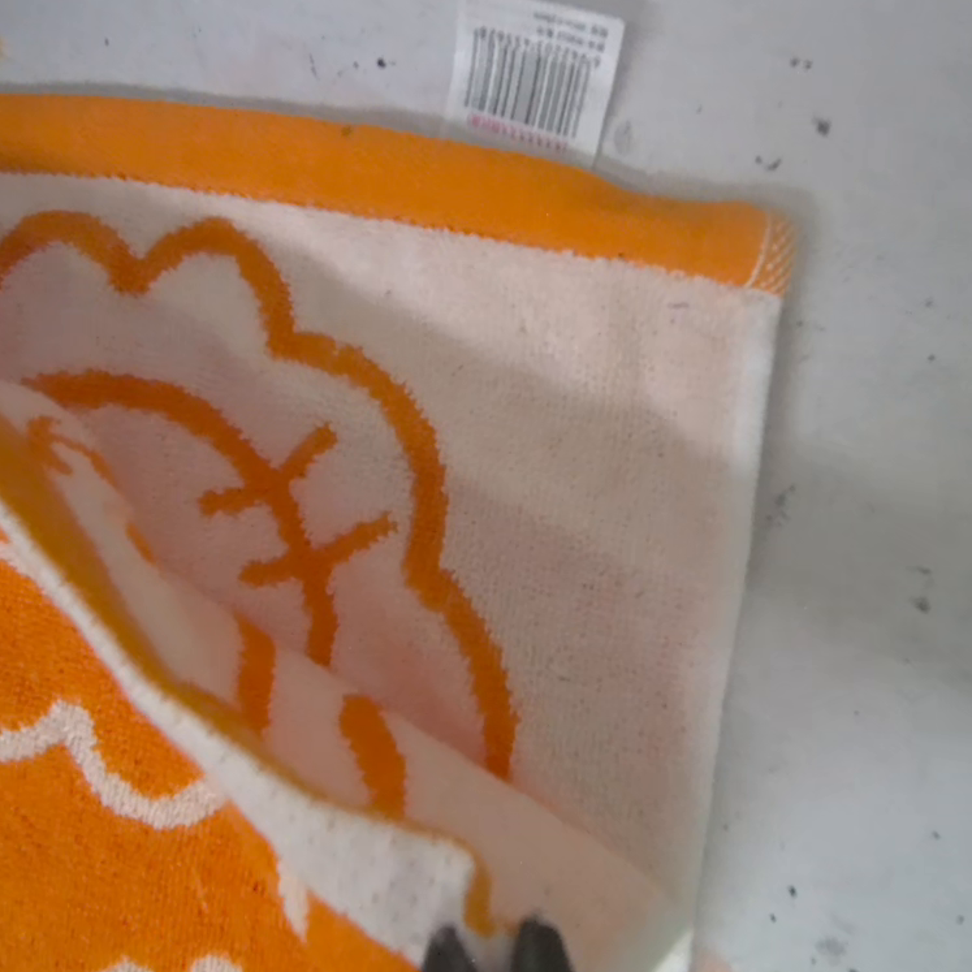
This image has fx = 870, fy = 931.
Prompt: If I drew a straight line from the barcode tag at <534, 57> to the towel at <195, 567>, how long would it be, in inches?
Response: 4.4 inches

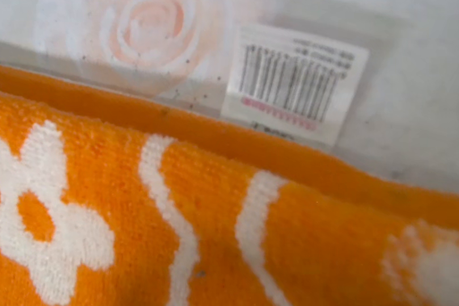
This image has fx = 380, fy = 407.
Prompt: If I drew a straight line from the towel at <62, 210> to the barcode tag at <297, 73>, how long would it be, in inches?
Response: 2.9 inches

